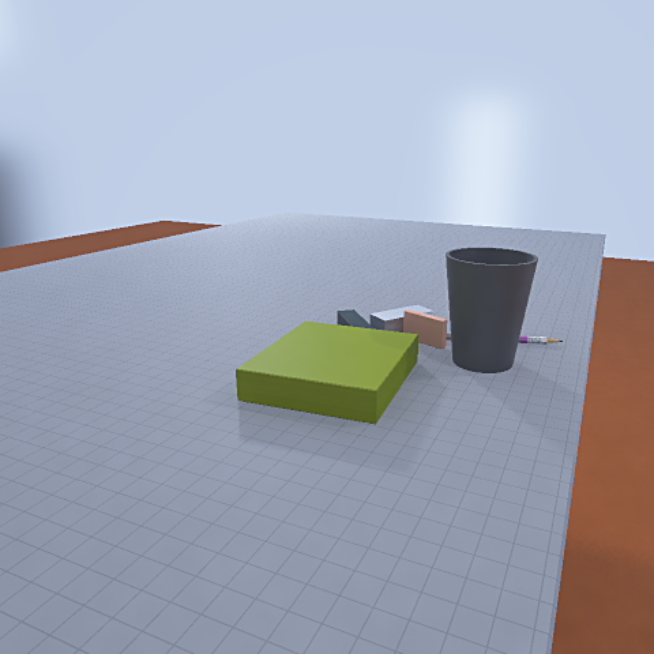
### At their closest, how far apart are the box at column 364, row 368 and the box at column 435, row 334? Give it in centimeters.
4.3

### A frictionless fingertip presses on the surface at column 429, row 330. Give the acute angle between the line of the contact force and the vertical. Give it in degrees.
90

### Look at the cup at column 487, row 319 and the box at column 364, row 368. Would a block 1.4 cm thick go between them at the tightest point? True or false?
true

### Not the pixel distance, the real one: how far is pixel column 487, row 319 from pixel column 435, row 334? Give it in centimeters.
8.9

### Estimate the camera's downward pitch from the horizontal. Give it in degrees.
19

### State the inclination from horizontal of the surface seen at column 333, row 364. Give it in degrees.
0

